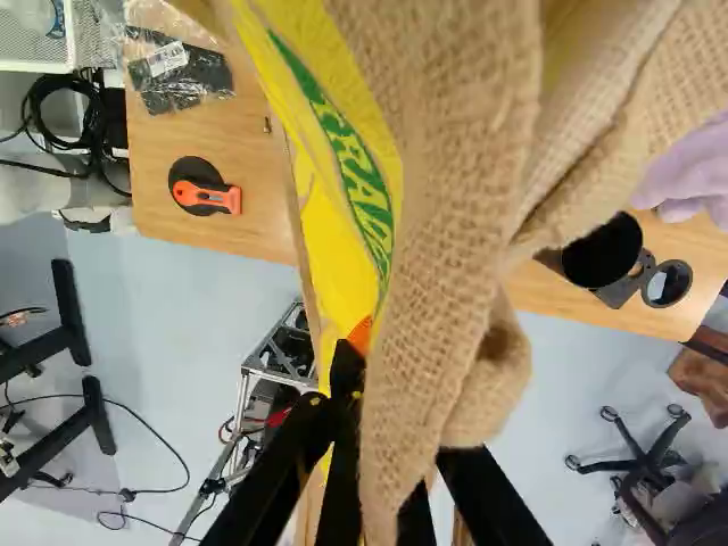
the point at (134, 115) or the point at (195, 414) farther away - the point at (195, 414)
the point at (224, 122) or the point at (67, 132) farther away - the point at (67, 132)
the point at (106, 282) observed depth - 1.26 metres
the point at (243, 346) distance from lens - 1.35 metres
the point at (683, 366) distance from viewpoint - 1.25 metres
